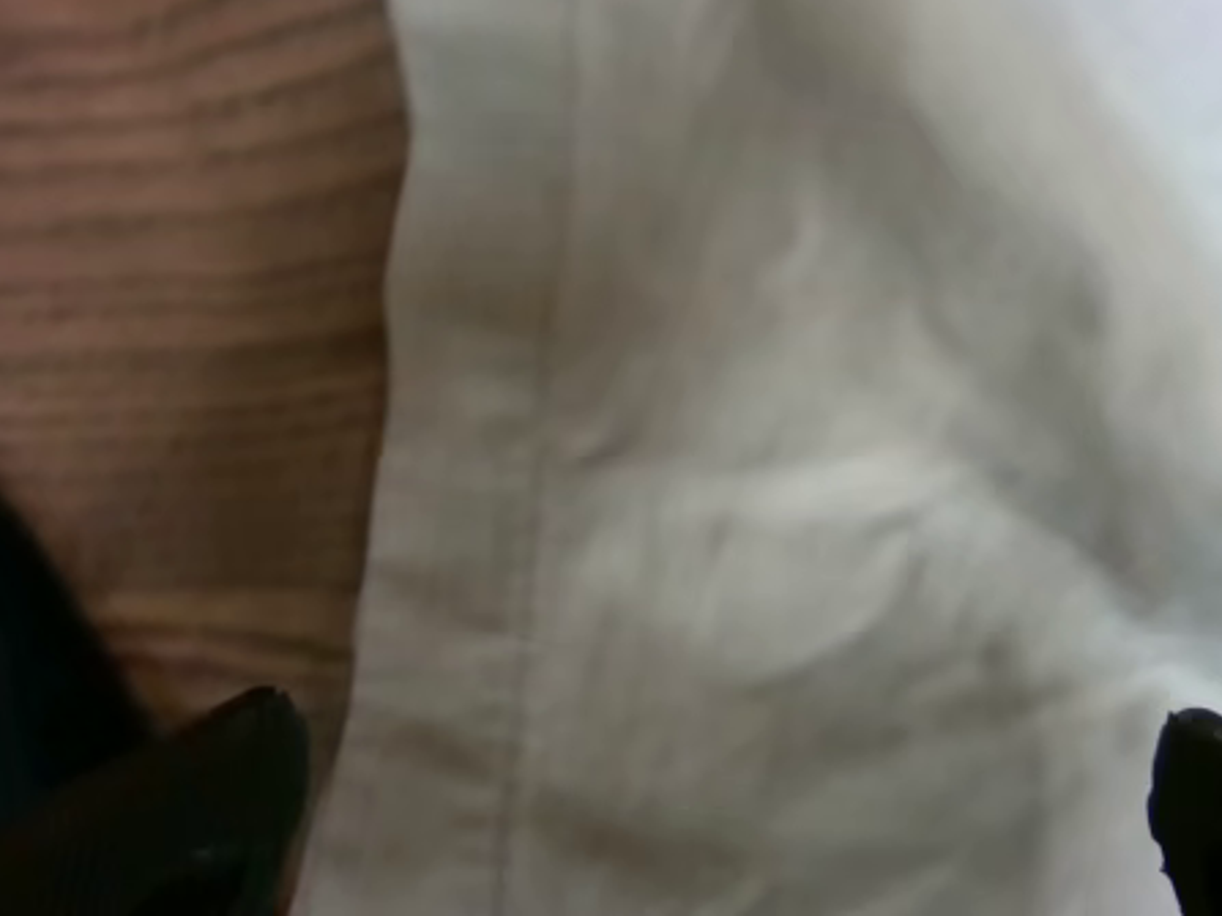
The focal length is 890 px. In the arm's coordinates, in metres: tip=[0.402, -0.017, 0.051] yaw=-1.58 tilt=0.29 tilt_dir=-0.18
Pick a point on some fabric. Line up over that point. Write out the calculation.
Fabric: at (996, 288)
Where the gripper would land: (713, 567)
Gap right in the image ≈ 0.046 m
Gap up in the image ≈ 0.047 m
Image right, in the arm's axes = (cos(yaw), sin(yaw)) = (cos(-1.58), sin(-1.58)) = (-0.009, -1.000)
Image up, in the arm's axes = (-sin(yaw), cos(yaw)) = (1.000, -0.009)
Move = gap right * image right + gap up * image up = 0.046 * (-0.009, -1.000) + 0.047 * (1.000, -0.009) = (0.047, -0.046) m
New position = tip + move = (0.402, -0.017) + (0.047, -0.046) = (0.449, -0.063) m
Distance to move = sqrt(0.047^2 + (-0.046)^2) = 0.066 m
Lined up before moving (within 0.02 m)? 0.066 >= 0.02, so no
